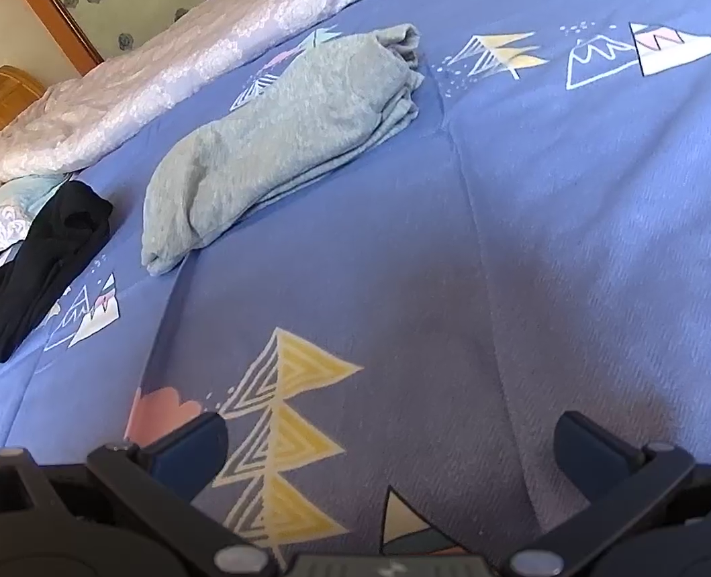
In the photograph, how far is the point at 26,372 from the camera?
0.462 m

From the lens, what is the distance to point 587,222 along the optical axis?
0.218m

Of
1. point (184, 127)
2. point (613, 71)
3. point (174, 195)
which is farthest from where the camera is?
point (184, 127)

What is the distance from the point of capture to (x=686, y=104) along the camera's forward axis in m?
0.237

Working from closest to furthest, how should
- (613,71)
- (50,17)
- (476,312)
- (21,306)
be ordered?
(476,312) < (613,71) < (21,306) < (50,17)

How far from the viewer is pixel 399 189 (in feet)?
1.049

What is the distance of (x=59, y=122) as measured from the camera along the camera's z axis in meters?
1.161

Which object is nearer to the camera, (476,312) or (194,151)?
(476,312)

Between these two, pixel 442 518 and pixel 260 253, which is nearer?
pixel 442 518

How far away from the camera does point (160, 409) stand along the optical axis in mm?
287

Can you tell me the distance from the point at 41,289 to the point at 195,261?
0.289 m

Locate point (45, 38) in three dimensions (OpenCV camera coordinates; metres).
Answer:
(-1.539, -1.217, 1.853)

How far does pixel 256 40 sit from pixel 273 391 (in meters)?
0.798

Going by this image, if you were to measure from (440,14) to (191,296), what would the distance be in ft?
1.516

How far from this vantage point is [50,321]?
512 mm

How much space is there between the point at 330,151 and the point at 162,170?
0.186 meters

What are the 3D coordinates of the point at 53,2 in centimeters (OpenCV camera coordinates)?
(-153.1, -141.8, 182.7)

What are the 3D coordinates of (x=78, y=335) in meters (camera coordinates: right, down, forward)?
(-0.281, 0.046, 0.446)

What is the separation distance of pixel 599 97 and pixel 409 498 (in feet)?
0.908

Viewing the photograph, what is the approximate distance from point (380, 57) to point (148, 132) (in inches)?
28.11

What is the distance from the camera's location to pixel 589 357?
0.563ft

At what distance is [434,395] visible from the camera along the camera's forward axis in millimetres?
199

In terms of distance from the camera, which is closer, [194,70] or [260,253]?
[260,253]
